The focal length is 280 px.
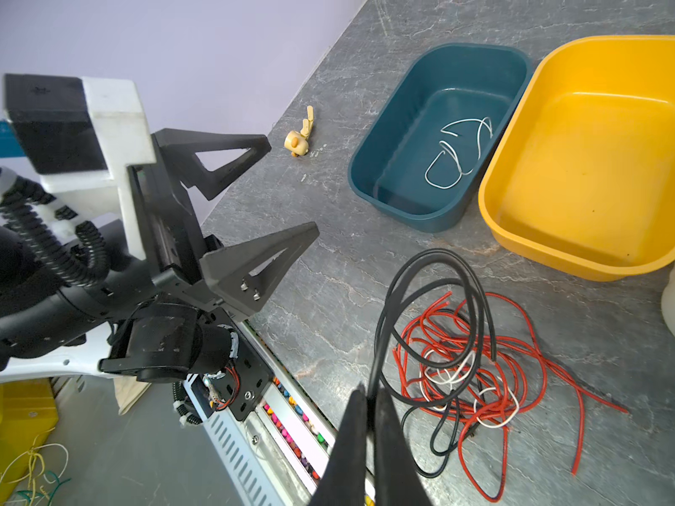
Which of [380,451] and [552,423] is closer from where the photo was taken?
[380,451]

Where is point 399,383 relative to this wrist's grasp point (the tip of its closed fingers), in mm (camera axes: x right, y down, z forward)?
(63, 92, 227)

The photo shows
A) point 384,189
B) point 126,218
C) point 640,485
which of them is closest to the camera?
point 126,218

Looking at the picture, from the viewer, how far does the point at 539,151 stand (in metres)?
0.324

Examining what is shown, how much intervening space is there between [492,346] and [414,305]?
9.6 centimetres

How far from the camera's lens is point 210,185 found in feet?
0.886

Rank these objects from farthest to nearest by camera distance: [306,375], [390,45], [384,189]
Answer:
[390,45] → [384,189] → [306,375]

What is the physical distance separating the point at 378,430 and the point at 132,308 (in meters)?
0.216

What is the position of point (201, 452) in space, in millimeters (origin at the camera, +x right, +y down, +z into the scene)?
(-184, 256, 422)

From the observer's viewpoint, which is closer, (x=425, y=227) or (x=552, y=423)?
(x=552, y=423)

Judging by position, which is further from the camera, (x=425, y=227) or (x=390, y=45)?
(x=390, y=45)

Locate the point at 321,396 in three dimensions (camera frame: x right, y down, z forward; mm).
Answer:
(-18, 168, 364)

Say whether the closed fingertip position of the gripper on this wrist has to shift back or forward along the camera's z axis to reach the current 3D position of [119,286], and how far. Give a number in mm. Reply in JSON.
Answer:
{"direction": "forward", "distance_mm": 112}

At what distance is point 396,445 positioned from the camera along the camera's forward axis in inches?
2.72

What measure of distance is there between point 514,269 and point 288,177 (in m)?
0.404

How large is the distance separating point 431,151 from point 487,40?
8.32 inches

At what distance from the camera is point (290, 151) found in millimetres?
563

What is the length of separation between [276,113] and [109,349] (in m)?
0.525

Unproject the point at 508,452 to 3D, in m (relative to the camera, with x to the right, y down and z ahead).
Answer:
(0.161, 0.175, 0.255)

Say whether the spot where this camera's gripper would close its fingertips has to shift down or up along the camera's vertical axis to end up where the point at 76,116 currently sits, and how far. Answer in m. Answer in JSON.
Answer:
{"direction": "up", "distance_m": 0.102}

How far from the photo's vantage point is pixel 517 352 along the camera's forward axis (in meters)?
0.275

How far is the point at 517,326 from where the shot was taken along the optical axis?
11.11 inches

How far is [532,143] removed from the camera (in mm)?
331

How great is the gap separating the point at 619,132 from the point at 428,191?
22.2cm

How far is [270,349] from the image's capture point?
17.03 inches

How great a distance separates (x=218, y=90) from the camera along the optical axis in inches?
22.55

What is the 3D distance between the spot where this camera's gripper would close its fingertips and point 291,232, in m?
0.133
